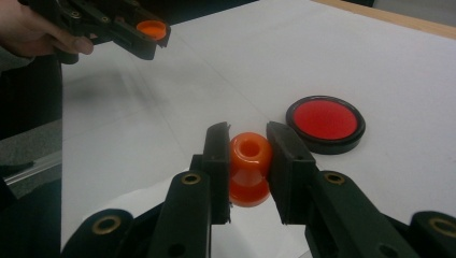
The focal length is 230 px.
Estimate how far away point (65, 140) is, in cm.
25.1
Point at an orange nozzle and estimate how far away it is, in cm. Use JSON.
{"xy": [153, 28], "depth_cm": 22.8}
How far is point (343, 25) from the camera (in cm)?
38.8
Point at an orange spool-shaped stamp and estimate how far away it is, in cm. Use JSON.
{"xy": [251, 149], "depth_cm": 8.5}
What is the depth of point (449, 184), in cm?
16.9
